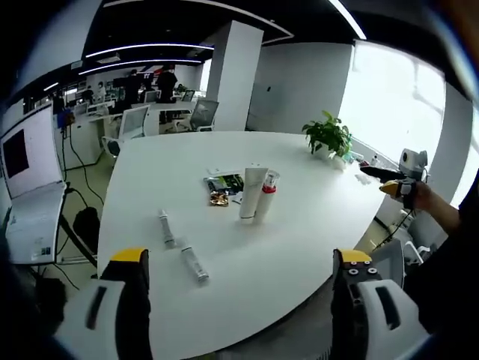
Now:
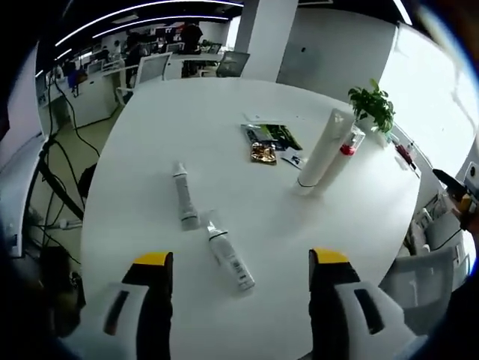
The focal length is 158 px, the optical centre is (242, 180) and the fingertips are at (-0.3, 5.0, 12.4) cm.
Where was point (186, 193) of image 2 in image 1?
[167, 227]
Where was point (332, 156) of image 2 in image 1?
[257, 196]
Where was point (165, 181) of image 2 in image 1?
[153, 220]
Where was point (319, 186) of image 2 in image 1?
[257, 216]
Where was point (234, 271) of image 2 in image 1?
[196, 268]
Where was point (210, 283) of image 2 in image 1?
[182, 278]
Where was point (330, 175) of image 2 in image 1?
[263, 208]
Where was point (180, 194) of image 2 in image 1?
[163, 228]
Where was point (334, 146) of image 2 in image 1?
[255, 190]
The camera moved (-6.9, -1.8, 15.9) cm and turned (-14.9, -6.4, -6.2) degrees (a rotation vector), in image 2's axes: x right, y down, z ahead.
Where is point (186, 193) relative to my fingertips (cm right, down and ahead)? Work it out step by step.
Match in image 1: (167, 227)
Lens distortion: too large to triangulate
Depth ≈ 23.4 cm
Right of the camera ≈ -8.7 cm
Down from the camera ≈ 2.0 cm
Offset = (right, down, depth) - fingertips = (-8.7, 2.0, 23.4) - (-0.3, 5.0, 12.4) = (-8.4, -3.0, 11.0) cm
If I closed now, would that point be between the fingertips? no
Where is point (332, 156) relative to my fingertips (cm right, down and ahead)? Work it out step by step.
Match in image 1: (257, 196)
Lens distortion: too large to triangulate
Depth ≈ 23.0 cm
Right of the camera ≈ 15.0 cm
Down from the camera ≈ -3.9 cm
Offset = (right, down, depth) - fingertips = (15.0, -3.9, 23.0) - (-0.3, 5.0, 12.4) = (15.3, -8.9, 10.6) cm
If I closed now, would that point be between the fingertips? no
